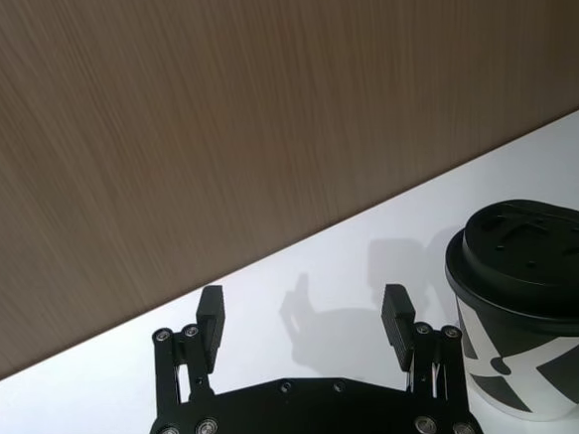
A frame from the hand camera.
Q: between point (64, 415) and the cup at (529, 305) which is further from camera
A: point (64, 415)
Q: Point (119, 251) is how far from the camera? Report lengths in inches. Digits only.
A: 13.9
Q: Depth to point (278, 164), please. Report lengths in inches. Digits only.
A: 15.5
Q: More than 6.5 inches between the camera and point (215, 140)? (Y/N)
A: Y
Q: Could you tell me how far apart point (119, 251) and the cup at (529, 305) really are? Report lengths in inches. Digits only.
A: 12.5
Q: How far away does point (131, 178) sit from the point where this was shot? Report lengths in inches. Digits only.
A: 13.1
Q: What's the distance from my viewpoint to point (321, 317)? Report lengths in inches. Digits only.
A: 13.0
Q: Determine whether point (269, 410) is positioned at a distance of less than 9 inches from the camera. (Y/N)
A: Y
